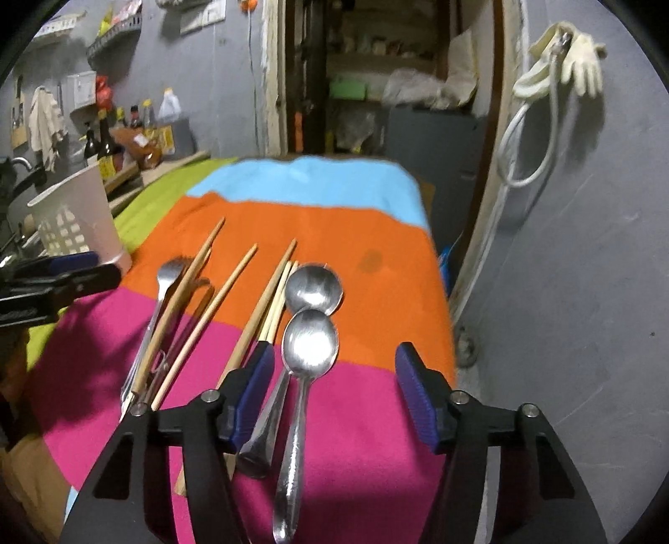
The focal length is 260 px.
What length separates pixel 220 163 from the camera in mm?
477

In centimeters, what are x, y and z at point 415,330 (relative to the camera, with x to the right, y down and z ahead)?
(5.8, 3.5, 17.0)

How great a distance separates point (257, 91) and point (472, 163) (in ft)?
3.038

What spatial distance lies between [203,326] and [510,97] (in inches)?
34.65

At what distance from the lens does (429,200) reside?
0.456m

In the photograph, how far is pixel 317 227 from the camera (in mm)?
269

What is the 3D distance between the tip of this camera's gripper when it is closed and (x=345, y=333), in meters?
0.039

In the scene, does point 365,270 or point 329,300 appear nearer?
point 329,300

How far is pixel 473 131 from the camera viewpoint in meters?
0.856

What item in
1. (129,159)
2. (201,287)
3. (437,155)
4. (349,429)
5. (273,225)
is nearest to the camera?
(349,429)

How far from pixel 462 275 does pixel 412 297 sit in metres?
0.857

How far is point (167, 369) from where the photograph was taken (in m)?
0.138

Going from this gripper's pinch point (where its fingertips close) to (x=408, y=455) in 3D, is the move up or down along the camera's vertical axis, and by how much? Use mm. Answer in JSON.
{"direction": "down", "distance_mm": 51}

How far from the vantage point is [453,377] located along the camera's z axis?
14.8 cm

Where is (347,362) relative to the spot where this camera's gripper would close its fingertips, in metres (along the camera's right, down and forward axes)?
(0.008, 0.013, 0.020)

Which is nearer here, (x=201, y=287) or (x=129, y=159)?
(x=201, y=287)

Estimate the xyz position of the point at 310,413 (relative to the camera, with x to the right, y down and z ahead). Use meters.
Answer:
(-0.012, 0.071, 0.123)

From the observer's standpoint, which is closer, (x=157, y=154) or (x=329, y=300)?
(x=329, y=300)

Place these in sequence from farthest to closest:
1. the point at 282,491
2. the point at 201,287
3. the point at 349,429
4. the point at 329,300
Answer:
the point at 201,287 → the point at 329,300 → the point at 349,429 → the point at 282,491

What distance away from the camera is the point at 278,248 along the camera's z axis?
24.3 centimetres

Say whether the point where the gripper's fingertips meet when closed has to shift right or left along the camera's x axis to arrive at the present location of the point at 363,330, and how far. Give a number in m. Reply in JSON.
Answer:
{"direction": "right", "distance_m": 0.020}

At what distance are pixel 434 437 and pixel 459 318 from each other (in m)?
1.092

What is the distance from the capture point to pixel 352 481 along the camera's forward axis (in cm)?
9.2

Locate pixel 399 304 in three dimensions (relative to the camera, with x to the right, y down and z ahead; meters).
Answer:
(0.050, 0.018, 0.188)

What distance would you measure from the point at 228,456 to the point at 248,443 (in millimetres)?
13

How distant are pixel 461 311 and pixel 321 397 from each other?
1.029 metres

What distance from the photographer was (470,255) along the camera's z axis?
2.815 feet
